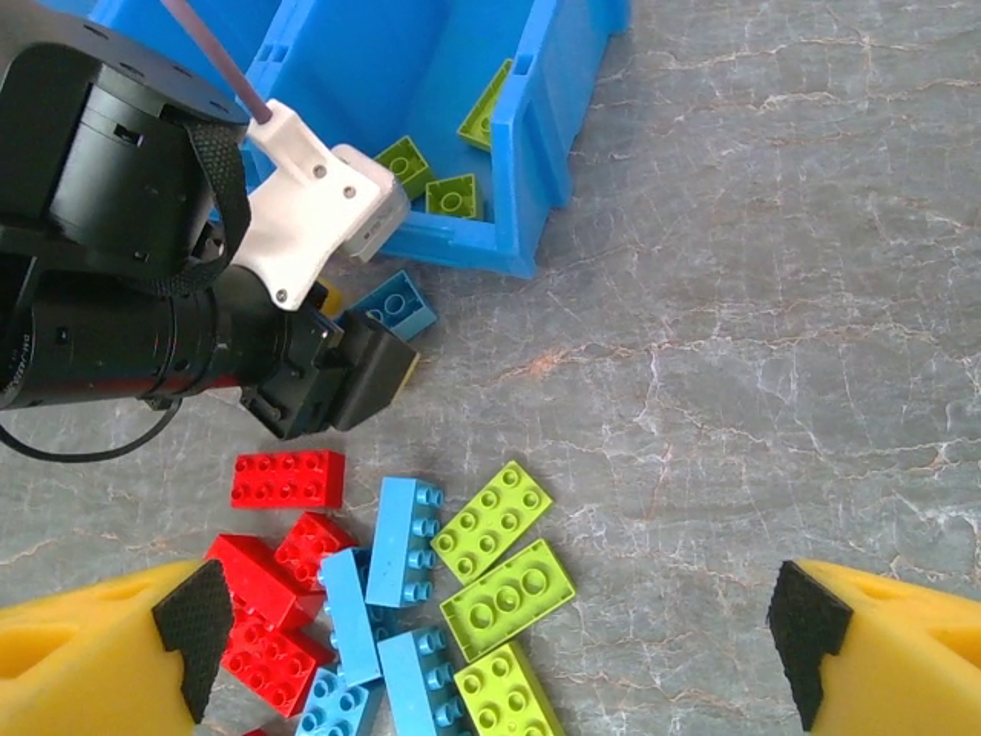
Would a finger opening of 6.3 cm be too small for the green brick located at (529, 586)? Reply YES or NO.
NO

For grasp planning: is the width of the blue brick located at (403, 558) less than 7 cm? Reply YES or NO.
YES

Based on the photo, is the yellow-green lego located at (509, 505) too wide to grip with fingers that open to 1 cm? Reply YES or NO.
YES

